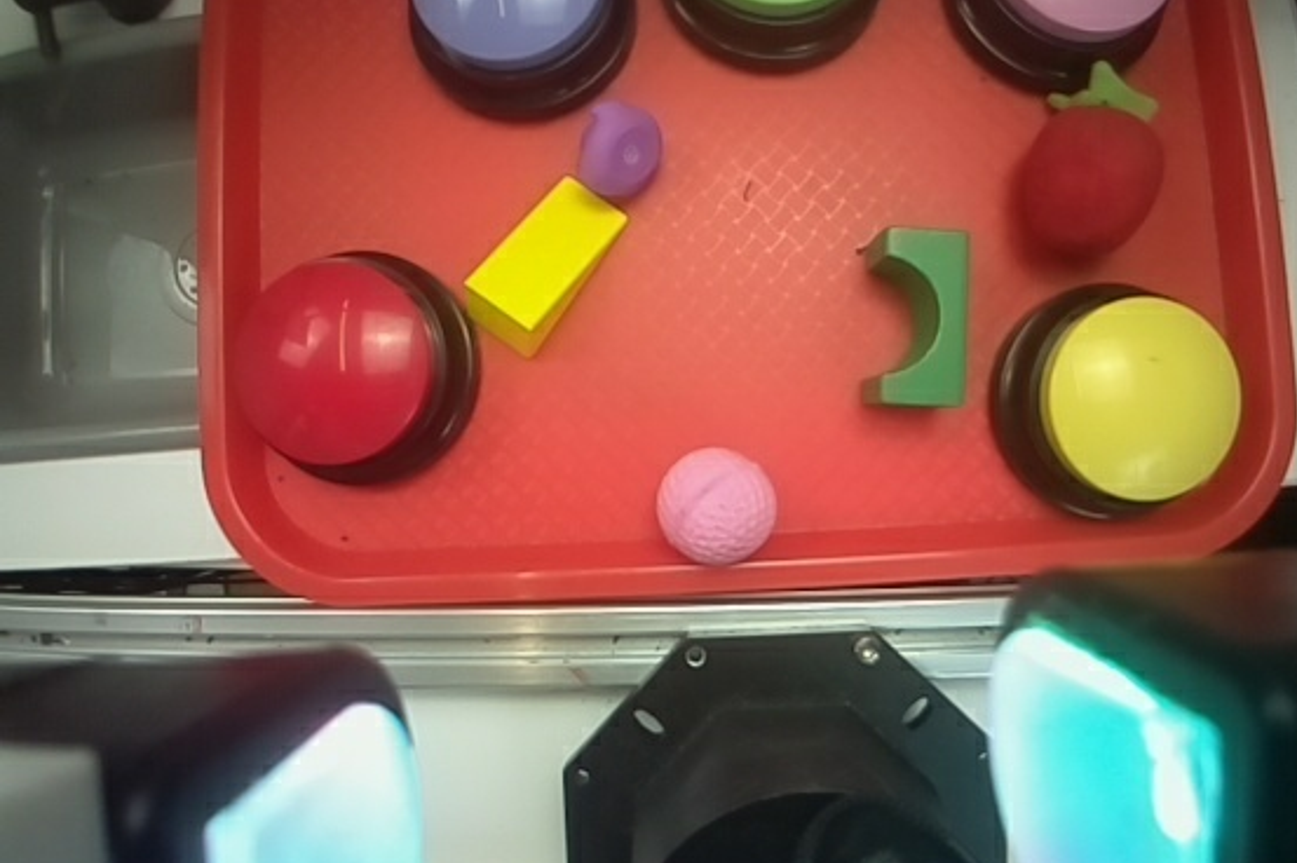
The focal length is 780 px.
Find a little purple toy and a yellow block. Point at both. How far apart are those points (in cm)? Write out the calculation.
Little purple toy: pixel (622, 144), depth ≈ 28.0 cm
Yellow block: pixel (547, 263), depth ≈ 28.7 cm
Difference in the image plane ≈ 5.1 cm
Depth difference = 28.7 − 28.0 = 0.7 cm
Total distance = √(difference in the image plane² + depth difference²) = √(5.1² + 0.7²) = 5.1 cm
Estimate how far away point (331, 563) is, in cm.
28.7
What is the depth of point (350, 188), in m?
0.301
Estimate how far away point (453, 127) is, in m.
0.303
